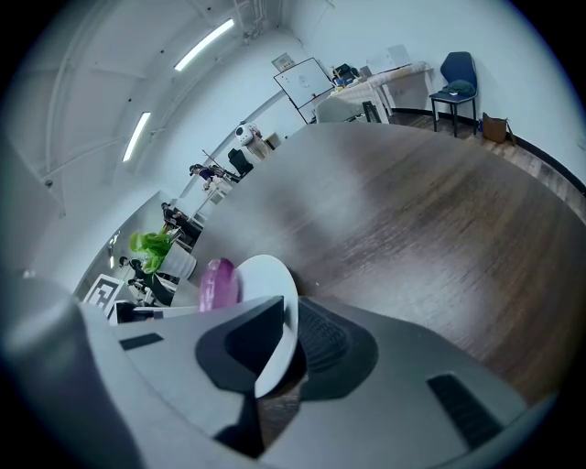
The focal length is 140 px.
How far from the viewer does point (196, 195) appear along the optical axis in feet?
13.05

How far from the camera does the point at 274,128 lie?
318.6cm

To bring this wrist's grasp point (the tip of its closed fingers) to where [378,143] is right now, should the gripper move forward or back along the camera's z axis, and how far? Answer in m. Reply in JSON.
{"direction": "forward", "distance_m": 0.069}

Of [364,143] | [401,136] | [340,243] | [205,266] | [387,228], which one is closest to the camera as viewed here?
[387,228]

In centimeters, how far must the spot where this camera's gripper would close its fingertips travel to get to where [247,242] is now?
16.5

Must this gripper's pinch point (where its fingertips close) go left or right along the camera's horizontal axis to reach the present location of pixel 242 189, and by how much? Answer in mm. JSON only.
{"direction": "left", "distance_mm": 221}

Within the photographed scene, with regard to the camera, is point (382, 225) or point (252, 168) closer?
point (382, 225)

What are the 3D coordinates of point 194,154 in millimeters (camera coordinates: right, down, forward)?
(-2803, -2219, 3202)

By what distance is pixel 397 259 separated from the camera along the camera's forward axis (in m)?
0.09

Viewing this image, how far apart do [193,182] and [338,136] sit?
487.1cm

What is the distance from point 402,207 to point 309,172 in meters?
0.19

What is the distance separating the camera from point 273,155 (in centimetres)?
64.1

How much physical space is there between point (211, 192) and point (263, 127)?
218.6 cm

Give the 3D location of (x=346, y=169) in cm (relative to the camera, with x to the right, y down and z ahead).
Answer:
(8.0, -9.1, 18.8)

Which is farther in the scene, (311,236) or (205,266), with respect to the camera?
(205,266)

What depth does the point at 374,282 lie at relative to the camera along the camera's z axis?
88 millimetres

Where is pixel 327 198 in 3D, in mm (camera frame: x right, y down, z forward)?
(46, -44, 178)

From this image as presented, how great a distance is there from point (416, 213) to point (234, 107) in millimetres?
4334

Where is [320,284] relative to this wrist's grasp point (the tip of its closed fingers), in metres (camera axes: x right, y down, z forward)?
(0.032, -0.008, 0.007)

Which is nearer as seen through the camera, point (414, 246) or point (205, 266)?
point (414, 246)

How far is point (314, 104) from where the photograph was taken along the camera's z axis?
8.845ft

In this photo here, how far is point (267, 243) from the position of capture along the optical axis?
8.02 inches

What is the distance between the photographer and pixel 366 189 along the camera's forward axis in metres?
0.14

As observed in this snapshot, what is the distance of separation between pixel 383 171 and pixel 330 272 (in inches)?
5.19

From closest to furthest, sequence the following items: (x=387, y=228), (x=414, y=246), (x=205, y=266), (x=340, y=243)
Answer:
1. (x=414, y=246)
2. (x=387, y=228)
3. (x=340, y=243)
4. (x=205, y=266)

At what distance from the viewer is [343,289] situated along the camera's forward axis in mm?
99

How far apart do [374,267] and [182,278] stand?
527 mm
